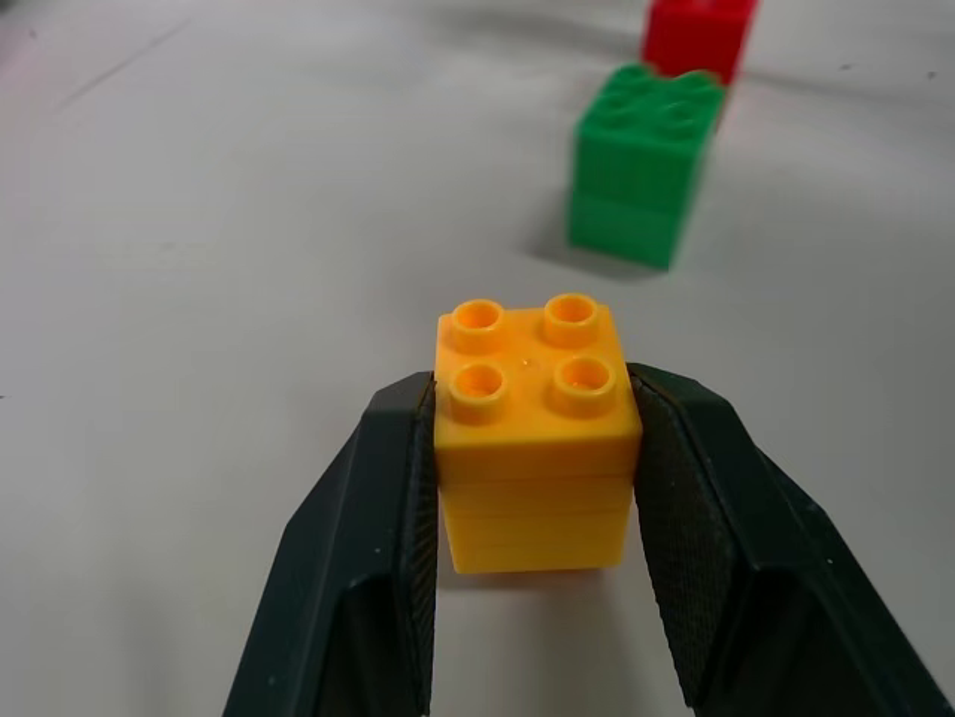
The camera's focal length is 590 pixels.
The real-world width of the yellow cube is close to 2.9 cm.
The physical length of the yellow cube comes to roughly 4.5 cm.
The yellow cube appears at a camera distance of 8.5 cm.
